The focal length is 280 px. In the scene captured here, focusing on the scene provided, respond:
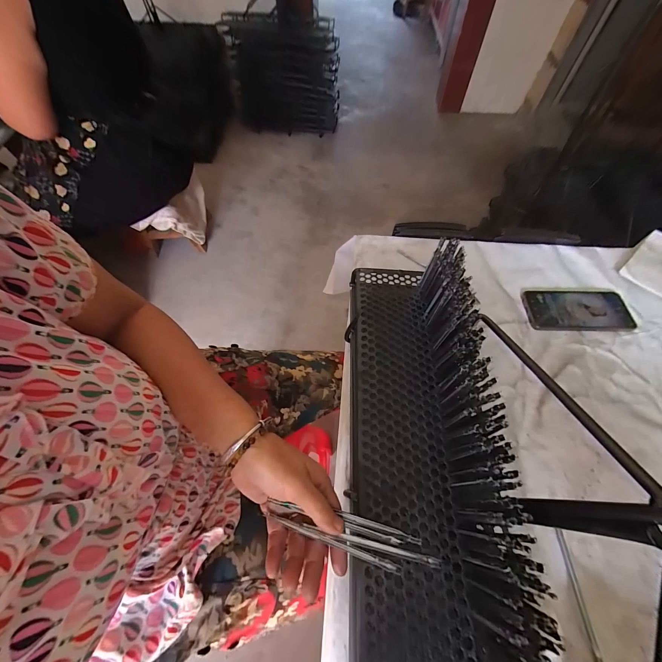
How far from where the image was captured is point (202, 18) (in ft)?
4.225

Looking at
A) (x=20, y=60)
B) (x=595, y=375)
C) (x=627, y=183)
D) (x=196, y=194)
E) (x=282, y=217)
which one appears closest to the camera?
(x=595, y=375)

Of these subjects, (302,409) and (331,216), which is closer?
(302,409)

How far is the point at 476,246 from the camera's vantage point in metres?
0.543

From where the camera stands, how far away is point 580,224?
1028 millimetres

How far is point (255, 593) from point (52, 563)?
23.2 cm

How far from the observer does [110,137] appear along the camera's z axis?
0.829 m

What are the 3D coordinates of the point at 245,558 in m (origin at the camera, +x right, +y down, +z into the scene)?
(-0.104, 0.275, 0.338)

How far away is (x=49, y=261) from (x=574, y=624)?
0.590 m

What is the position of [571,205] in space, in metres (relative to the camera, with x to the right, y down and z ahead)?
(0.840, -0.439, 0.975)

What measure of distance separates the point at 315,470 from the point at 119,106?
1138mm

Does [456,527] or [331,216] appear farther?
[331,216]

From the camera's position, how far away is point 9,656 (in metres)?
0.146

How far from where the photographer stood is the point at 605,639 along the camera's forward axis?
0.287 metres

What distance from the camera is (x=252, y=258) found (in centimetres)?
134.1

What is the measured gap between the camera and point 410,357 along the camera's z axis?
34.6 cm

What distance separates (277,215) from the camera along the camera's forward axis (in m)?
1.397

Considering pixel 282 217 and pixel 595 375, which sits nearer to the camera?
pixel 595 375

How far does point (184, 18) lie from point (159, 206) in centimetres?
115.0

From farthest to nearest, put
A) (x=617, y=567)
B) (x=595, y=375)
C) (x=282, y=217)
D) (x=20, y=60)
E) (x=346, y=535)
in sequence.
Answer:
(x=282, y=217) > (x=20, y=60) > (x=595, y=375) > (x=617, y=567) > (x=346, y=535)

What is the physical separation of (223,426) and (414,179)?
1.532m

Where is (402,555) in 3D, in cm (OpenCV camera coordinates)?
(6.4, 20.1, 25.0)

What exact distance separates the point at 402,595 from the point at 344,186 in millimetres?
1518
